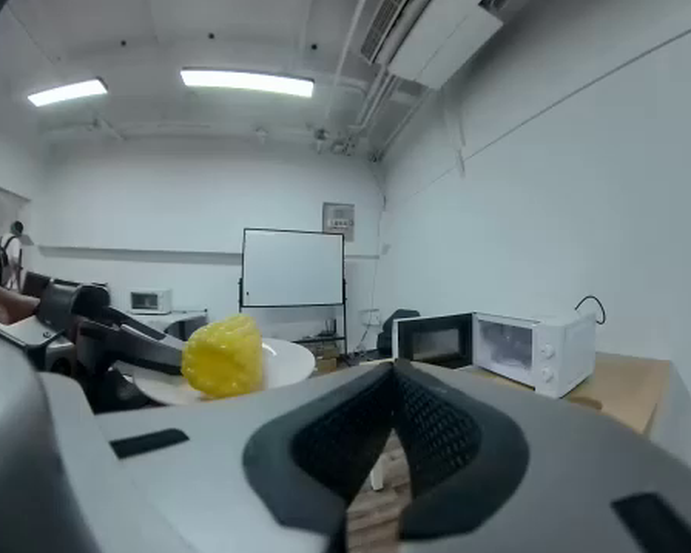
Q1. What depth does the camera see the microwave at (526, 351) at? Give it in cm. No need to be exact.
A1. 63 cm

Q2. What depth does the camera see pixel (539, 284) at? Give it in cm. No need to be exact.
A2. 99 cm

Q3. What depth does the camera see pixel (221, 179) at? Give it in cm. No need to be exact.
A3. 263 cm

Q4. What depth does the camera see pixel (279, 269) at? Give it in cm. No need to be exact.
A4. 254 cm

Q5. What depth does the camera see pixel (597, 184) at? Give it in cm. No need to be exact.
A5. 62 cm

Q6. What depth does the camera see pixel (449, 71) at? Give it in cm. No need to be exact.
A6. 126 cm

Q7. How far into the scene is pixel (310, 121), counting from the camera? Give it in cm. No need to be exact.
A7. 249 cm

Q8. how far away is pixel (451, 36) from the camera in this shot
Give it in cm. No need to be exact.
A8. 95 cm

